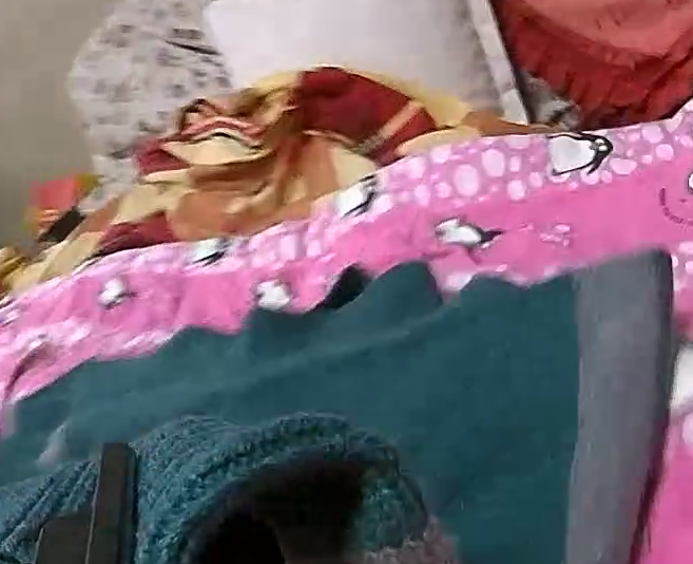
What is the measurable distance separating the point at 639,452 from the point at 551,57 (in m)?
0.607

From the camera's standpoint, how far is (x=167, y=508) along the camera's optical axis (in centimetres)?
9.3

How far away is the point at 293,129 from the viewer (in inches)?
29.12

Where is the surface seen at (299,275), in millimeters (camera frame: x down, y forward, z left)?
(-6, 557, 41)

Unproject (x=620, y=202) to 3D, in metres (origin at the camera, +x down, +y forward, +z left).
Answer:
(-0.053, 0.416, -0.192)

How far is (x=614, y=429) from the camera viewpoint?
0.208 metres

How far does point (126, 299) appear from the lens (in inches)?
24.20

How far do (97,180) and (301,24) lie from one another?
88.0 cm

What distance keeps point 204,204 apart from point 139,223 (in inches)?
3.93

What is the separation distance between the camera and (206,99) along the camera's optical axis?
0.908 metres

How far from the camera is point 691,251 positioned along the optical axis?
355 millimetres

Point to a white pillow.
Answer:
[368,8]

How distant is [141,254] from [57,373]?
214mm

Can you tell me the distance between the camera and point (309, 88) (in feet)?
2.337

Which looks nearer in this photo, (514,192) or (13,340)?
(514,192)

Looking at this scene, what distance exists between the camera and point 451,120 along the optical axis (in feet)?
2.101

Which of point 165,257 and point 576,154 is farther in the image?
point 165,257

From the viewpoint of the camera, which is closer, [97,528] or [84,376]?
[97,528]
